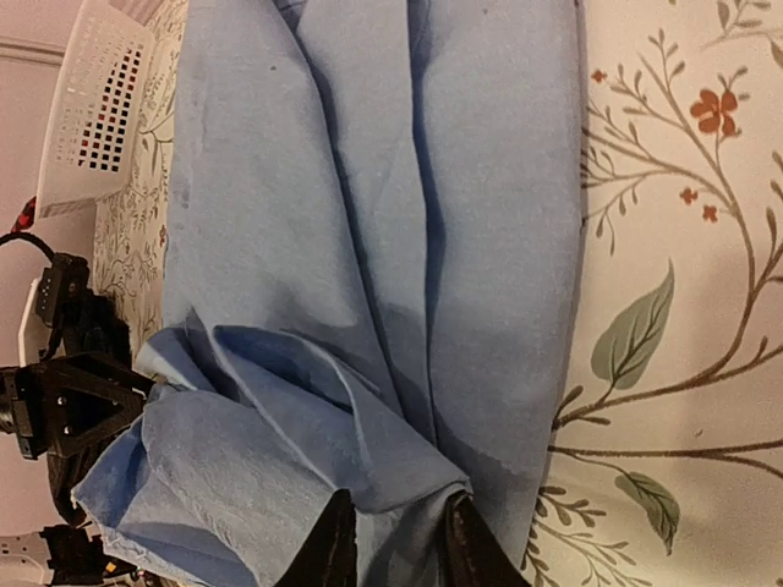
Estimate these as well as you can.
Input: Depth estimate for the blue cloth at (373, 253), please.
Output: 13.0 cm
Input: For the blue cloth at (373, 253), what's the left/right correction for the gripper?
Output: left by 0.7 cm
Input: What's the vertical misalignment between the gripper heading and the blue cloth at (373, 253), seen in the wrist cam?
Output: up by 4.3 cm
